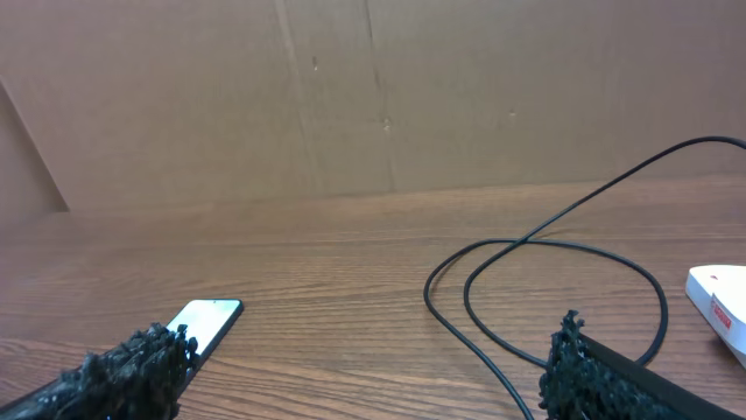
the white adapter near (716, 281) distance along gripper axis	18.6 cm.
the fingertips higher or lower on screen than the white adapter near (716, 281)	Lower.
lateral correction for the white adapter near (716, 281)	Right.
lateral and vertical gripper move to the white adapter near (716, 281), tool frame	Right 28.4 cm, down 11.2 cm.
